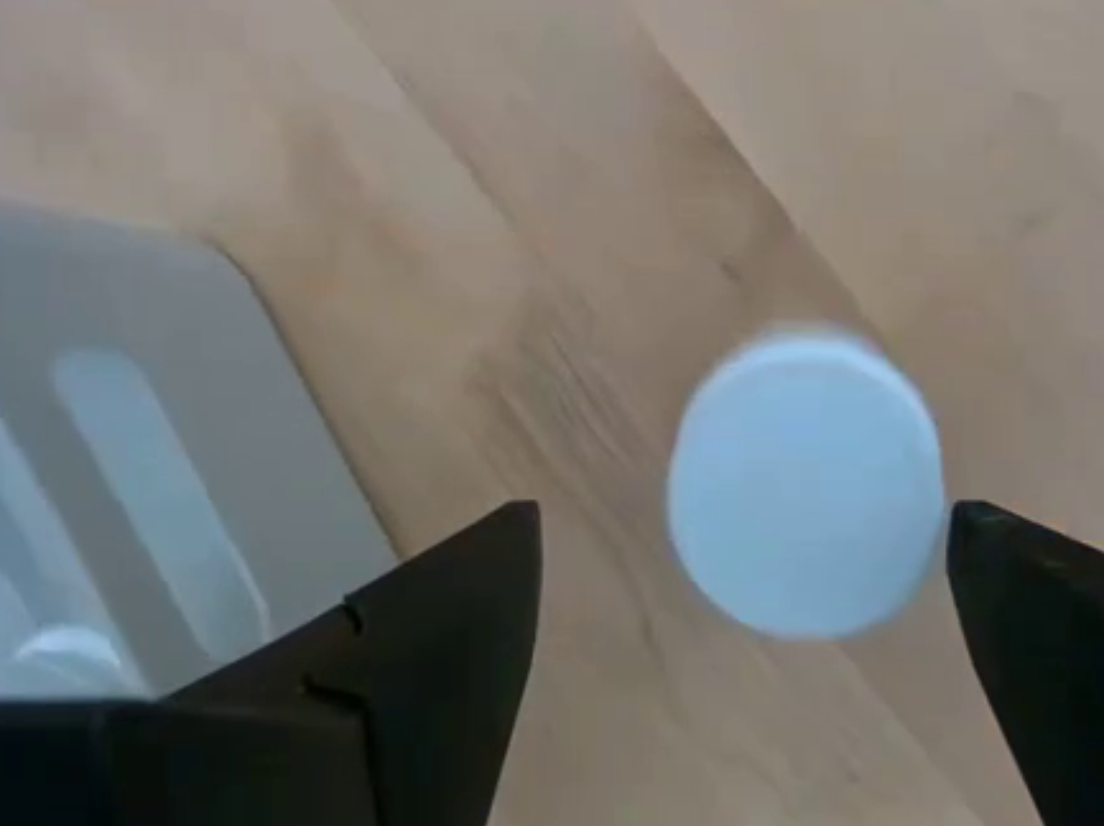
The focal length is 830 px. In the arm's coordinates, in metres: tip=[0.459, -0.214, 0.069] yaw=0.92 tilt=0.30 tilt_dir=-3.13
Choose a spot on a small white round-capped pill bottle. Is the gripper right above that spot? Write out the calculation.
Small white round-capped pill bottle: pixel (806, 480)
Spot straight below the gripper: (745, 516)
Gap right in the picture: about 0.008 m
Gap up in the picture: about 0.006 m
Picture right, in the arm's axes = (cos(yaw), sin(yaw)) = (cos(0.92), sin(0.92)) = (0.606, 0.796)
Picture up, in the arm's axes = (-sin(yaw), cos(yaw)) = (-0.796, 0.606)
Move = gap right * picture right + gap up * picture up = 0.008 * (0.606, 0.796) + 0.006 * (-0.796, 0.606) = (0.000, 0.010) m
New position = tip + move = (0.459, -0.214) + (0.000, 0.010) = (0.459, -0.204) m
Distance to move = sqrt(0.000^2 + 0.010^2) = 0.010 m
Lined up (within 0.02 m)? 0.010 < 0.02, so yes
